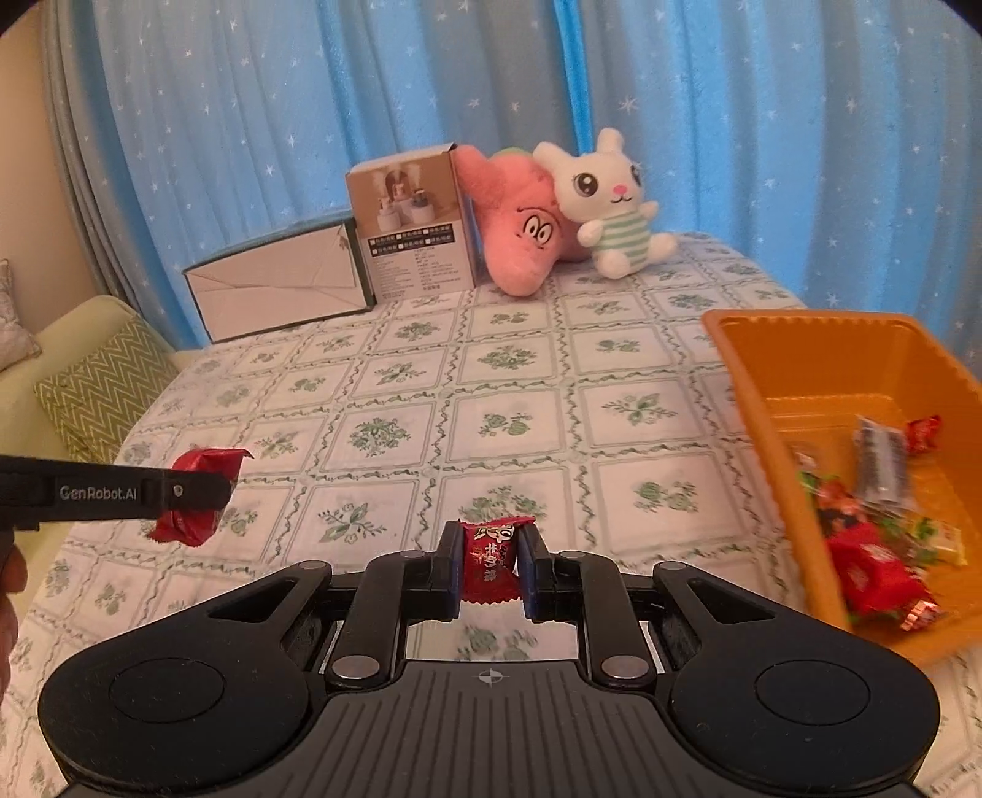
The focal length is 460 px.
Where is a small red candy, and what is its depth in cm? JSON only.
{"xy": [489, 544], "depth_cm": 13.0}
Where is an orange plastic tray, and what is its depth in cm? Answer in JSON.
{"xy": [806, 372], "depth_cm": 29.8}
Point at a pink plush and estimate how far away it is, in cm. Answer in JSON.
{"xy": [526, 234], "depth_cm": 52.3}
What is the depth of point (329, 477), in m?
0.33
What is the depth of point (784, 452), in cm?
18.9
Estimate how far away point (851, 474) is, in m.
0.24
